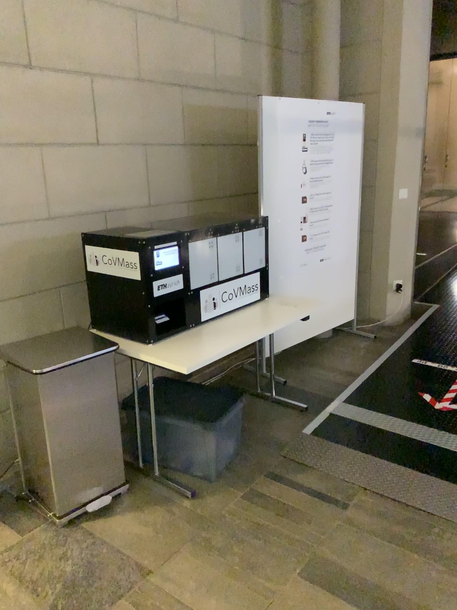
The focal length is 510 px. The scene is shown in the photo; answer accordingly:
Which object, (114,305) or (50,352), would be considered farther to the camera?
(50,352)

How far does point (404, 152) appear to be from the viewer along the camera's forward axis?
4344mm

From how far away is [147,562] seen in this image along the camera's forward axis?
2025 mm

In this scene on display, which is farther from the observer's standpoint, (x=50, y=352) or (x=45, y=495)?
(x=50, y=352)

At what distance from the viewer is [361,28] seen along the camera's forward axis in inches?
165

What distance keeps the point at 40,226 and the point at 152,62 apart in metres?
1.34

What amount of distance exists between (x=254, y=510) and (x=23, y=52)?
8.29ft

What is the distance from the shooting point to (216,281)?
109 inches

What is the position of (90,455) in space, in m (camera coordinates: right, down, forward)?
(-0.64, 0.73, 2.36)

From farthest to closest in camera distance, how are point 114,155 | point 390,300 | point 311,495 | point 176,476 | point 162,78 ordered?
point 390,300 > point 162,78 > point 114,155 > point 176,476 > point 311,495

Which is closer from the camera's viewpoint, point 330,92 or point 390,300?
point 330,92

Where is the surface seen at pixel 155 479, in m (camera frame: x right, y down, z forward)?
(-0.37, 0.92, 2.58)

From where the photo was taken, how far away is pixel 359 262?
456 cm

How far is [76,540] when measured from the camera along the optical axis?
7.09 feet

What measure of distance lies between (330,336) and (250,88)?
86.2 inches

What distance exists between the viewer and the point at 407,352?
3.88m

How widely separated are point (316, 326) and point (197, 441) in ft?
6.60

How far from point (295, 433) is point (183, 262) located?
120cm

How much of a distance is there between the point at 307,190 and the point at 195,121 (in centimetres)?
96

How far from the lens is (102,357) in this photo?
7.49ft

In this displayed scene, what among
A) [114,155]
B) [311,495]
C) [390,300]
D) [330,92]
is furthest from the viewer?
[390,300]

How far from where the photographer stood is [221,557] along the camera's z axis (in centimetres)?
204

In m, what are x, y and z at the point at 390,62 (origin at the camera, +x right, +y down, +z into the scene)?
(1.32, -1.92, 4.12)
